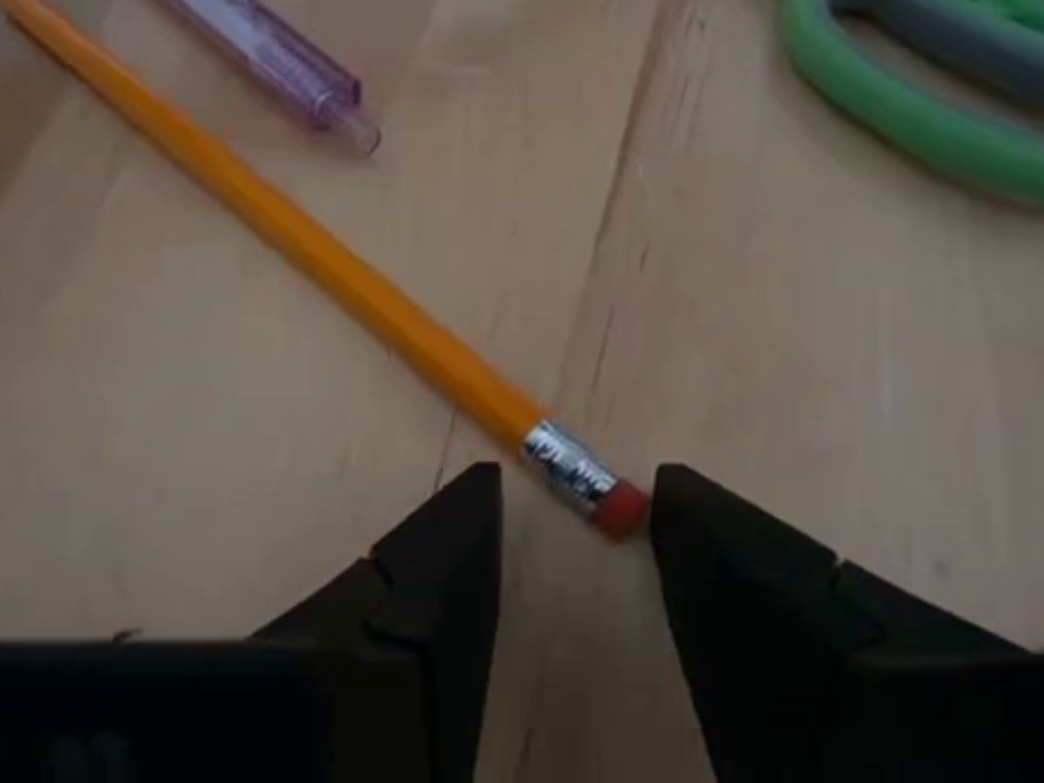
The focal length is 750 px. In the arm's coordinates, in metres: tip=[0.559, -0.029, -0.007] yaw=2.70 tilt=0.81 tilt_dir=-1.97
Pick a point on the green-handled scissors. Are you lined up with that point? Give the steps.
Green-handled scissors: pixel (996, 83)
Going straight down, the gripper lands at: (590, 506)
Offset right in the image ≈ 0.079 m
Offset up in the image ≈ 0.078 m
Image right, in the arm's axes = (cos(yaw), sin(yaw)) = (cos(2.70), sin(2.70)) = (-0.904, 0.427)
Image up, in the arm's axes = (-sin(yaw), cos(yaw)) = (-0.427, -0.904)
Move = offset right * image right + offset up * image up = 0.079 * (-0.904, 0.427) + 0.078 * (-0.427, -0.904) = (-0.105, -0.037) m
New position = tip + move = (0.559, -0.029) + (-0.105, -0.037) = (0.454, -0.066) m
Distance to move = sqrt((-0.105)^2 + (-0.037)^2) = 0.111 m
Lined up (within 0.02 m)? 0.111 >= 0.02, so no
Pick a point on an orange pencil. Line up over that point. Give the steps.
Orange pencil: pixel (283, 239)
Going straight down, the gripper lands at: (590, 506)
Offset right in the image ≈ -0.049 m
Offset up in the image ≈ 0.042 m
Image right, in the arm's axes = (cos(yaw), sin(yaw)) = (cos(2.70), sin(2.70)) = (-0.904, 0.427)
Image up, in the arm's axes = (-sin(yaw), cos(yaw)) = (-0.427, -0.904)
Move = offset right * image right + offset up * image up = -0.049 * (-0.904, 0.427) + 0.042 * (-0.427, -0.904) = (0.026, -0.059) m
New position = tip + move = (0.559, -0.029) + (0.026, -0.059) = (0.585, -0.088) m
Distance to move = sqrt(0.026^2 + (-0.059)^2) = 0.064 m
Lined up already (within 0.02 m)? 0.064 >= 0.02, so no
